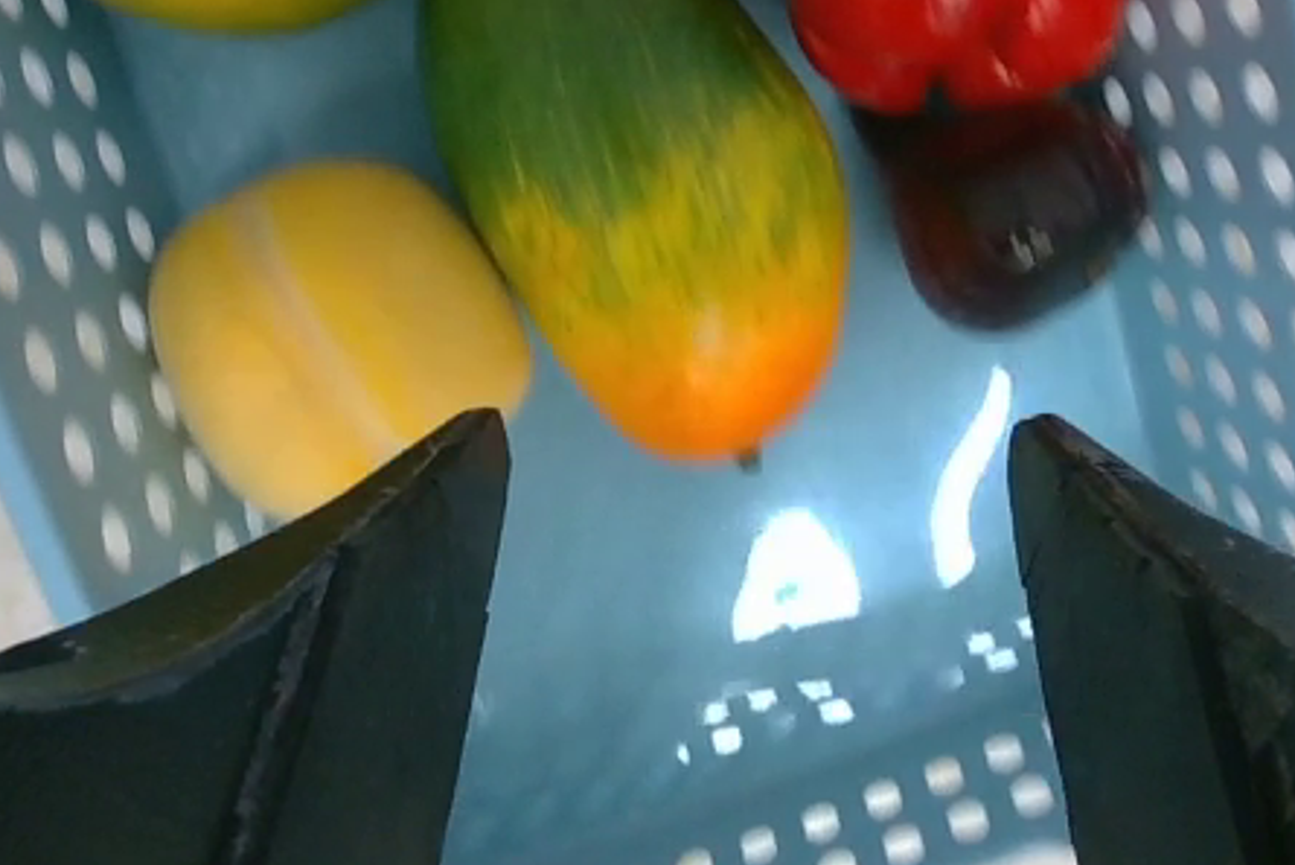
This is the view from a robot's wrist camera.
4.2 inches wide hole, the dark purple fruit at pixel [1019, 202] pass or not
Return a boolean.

true

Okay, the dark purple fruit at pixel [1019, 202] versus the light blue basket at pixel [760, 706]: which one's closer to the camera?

dark purple fruit

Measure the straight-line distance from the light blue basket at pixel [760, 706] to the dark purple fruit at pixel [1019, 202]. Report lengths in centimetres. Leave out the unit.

13.4

